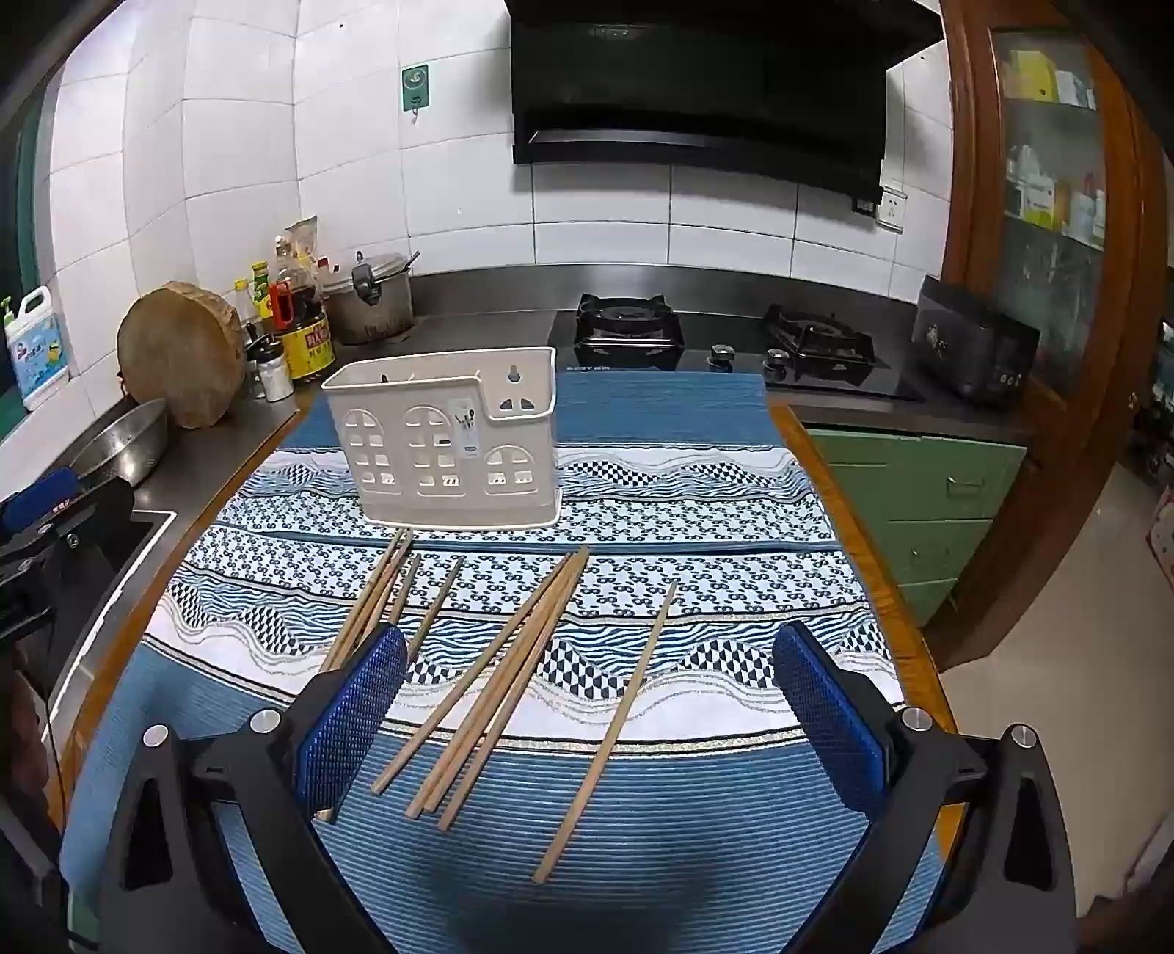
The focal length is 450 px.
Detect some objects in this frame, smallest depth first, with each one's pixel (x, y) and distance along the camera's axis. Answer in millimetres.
1. wooden chopstick: [548, 862]; 184 mm
2. blue patterned tablecloth: [712, 823]; 199 mm
3. wooden chopstick: [431, 793]; 211 mm
4. wooden chopstick: [518, 688]; 271 mm
5. wooden chopstick: [362, 625]; 309 mm
6. beige plastic basket: [450, 440]; 339 mm
7. metal cooking pot: [372, 302]; 764 mm
8. black gas stove: [789, 350]; 826 mm

